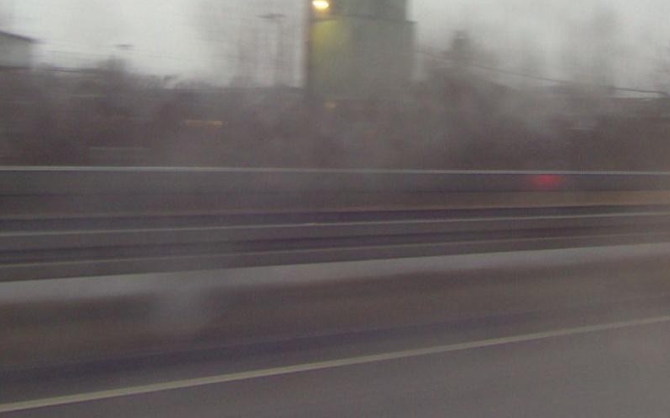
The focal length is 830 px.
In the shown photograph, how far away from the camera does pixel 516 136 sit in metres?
29.9

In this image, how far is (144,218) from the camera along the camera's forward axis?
20.8 feet

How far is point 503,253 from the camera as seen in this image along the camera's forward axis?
8.94 meters

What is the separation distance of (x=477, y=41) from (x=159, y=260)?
942 inches

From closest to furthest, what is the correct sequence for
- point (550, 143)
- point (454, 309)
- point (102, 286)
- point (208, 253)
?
point (208, 253) → point (102, 286) → point (454, 309) → point (550, 143)

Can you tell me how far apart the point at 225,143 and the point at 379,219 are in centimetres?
1551

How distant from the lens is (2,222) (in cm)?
603

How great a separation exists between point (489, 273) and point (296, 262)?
82.2 inches

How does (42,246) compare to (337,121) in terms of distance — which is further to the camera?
(337,121)

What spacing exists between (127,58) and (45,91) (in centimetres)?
521

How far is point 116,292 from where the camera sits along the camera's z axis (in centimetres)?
692

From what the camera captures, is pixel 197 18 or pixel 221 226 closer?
pixel 221 226

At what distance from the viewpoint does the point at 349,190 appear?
23.8 ft

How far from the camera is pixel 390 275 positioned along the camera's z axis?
27.7 ft

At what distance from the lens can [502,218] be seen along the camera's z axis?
26.3ft

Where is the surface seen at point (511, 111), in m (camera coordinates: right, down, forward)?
(6.36, -3.45, 30.57)

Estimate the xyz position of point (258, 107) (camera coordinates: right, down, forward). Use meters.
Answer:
(-2.37, -2.98, 25.14)

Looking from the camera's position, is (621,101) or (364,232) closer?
(364,232)

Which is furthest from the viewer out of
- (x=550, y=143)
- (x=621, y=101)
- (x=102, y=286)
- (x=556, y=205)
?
(x=621, y=101)

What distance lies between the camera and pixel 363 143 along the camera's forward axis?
81.2 feet

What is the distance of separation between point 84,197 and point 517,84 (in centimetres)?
2602

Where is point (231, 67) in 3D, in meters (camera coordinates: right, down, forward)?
(-3.05, -3.99, 24.08)

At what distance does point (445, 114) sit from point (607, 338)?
2187cm
